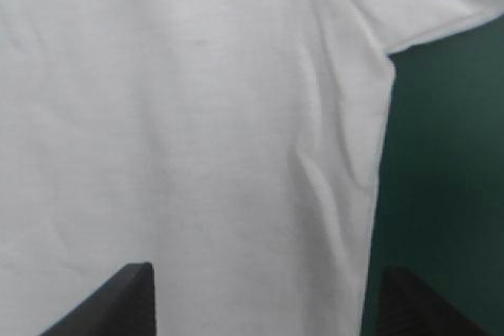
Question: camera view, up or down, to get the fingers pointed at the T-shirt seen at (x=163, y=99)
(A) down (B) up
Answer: (B) up

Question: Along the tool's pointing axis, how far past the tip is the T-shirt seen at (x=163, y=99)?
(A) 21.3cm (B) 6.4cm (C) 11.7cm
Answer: (B) 6.4cm

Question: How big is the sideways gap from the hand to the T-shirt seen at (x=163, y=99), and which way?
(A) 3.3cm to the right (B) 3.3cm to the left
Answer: (B) 3.3cm to the left

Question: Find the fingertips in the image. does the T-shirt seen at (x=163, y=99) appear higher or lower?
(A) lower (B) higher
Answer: (B) higher

